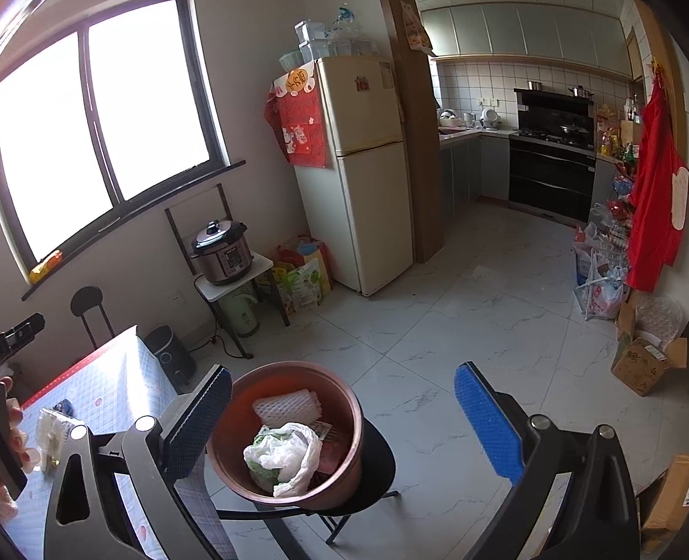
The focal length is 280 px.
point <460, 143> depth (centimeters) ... 212
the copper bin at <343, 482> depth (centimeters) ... 32
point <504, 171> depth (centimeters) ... 233
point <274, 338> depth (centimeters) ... 155
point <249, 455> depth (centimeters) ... 35
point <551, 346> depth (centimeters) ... 111
